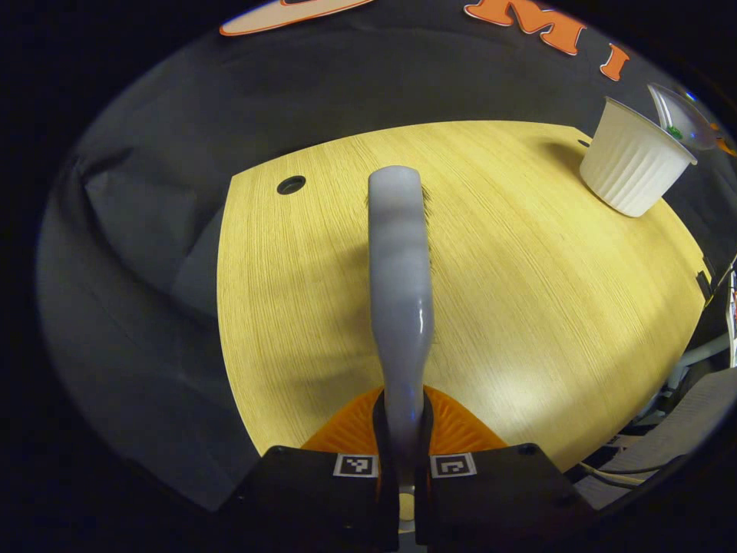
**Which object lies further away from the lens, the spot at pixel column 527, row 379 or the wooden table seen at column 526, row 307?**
The wooden table seen at column 526, row 307.

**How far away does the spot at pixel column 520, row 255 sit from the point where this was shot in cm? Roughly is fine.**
About 20 centimeters.

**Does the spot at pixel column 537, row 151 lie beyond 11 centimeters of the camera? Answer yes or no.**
Yes.

